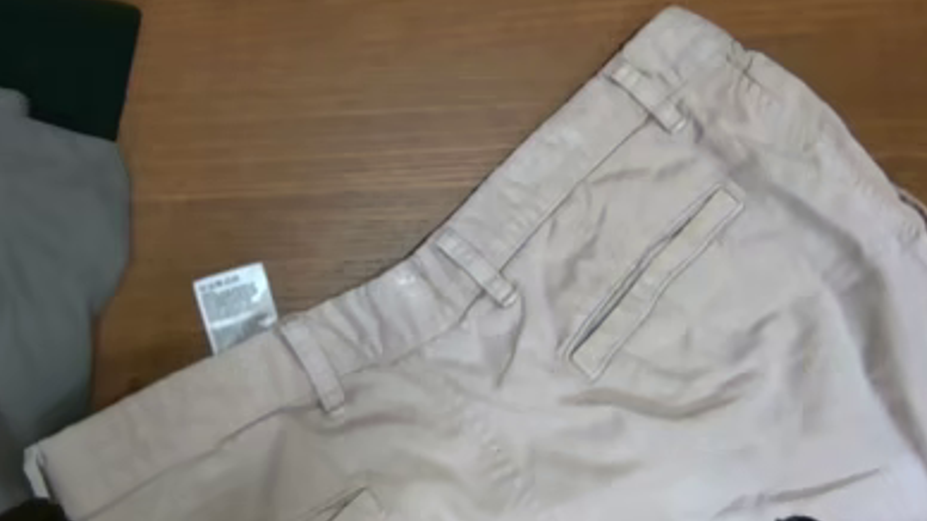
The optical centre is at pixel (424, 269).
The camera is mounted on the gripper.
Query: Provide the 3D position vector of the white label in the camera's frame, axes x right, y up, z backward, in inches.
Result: -3.9, -0.7, -16.0
